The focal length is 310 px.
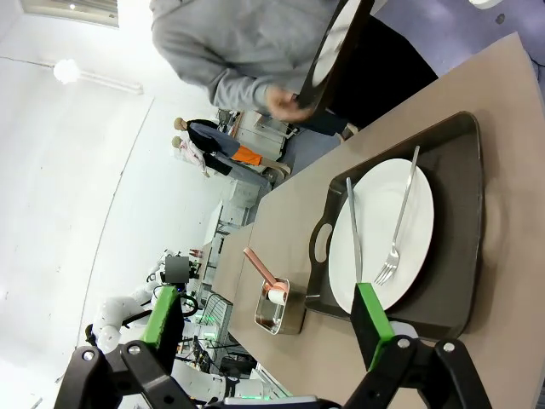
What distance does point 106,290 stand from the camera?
166.38 inches

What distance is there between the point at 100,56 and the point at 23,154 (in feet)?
6.798

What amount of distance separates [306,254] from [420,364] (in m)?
0.668

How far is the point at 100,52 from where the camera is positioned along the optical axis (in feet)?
12.254

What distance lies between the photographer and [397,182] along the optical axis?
1.522 feet

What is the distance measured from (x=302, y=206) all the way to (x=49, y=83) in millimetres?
5627

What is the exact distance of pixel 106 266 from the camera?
4.269m

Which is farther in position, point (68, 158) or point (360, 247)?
point (68, 158)

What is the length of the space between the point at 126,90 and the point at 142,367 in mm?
5608

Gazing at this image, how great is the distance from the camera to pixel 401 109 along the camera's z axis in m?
0.540

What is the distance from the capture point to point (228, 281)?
7.834ft

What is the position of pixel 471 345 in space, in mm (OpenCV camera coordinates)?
(215, 148, 266)

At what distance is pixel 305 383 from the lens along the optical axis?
1.782ft

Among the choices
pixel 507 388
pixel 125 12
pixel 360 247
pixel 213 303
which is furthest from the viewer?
pixel 125 12

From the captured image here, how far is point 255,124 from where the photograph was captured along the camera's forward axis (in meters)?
4.081

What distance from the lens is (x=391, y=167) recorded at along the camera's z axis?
48.5 centimetres

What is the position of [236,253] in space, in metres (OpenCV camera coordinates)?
(-0.307, 0.357, 2.471)

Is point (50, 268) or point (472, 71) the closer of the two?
point (472, 71)

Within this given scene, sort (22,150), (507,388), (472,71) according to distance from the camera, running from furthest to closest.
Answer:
(22,150) → (472,71) → (507,388)

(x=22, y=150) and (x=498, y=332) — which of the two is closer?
(x=498, y=332)

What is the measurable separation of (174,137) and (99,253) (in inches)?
85.27

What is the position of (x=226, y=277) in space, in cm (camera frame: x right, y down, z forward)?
(-40.5, 57.0, 253.3)

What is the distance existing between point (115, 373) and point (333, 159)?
2.454 feet
